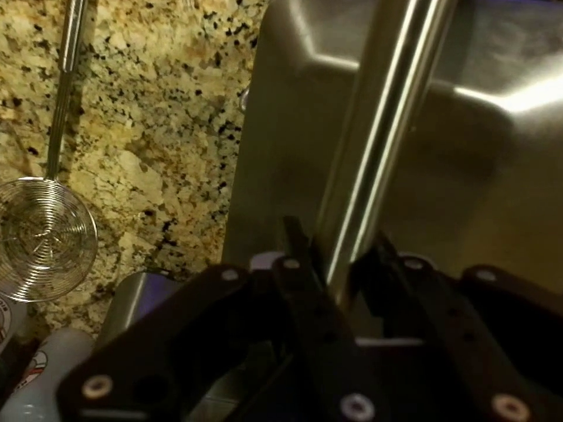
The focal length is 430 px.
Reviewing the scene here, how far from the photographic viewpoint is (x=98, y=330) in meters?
0.576

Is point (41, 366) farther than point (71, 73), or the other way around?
point (41, 366)

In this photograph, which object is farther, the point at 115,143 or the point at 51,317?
the point at 51,317

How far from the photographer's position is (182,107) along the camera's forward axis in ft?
1.500

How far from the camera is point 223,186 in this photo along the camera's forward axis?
1.645 feet

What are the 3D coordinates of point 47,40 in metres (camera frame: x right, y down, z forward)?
(-0.235, -0.172, 0.416)

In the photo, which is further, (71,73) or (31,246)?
(31,246)

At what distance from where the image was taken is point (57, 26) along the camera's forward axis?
0.412 m

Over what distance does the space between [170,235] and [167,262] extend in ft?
0.128

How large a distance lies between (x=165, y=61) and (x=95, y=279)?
29.1cm

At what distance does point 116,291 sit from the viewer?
0.514 meters

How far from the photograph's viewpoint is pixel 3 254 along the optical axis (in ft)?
1.667

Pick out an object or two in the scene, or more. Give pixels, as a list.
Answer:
- handle (376, 128)
- wire strainer (30, 241)

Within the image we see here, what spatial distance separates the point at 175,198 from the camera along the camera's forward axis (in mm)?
501

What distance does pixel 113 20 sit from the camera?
0.415m

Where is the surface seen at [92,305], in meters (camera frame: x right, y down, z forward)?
(-0.251, 0.126, 0.556)

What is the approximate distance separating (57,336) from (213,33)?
42.8cm

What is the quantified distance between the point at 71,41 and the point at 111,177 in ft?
0.487
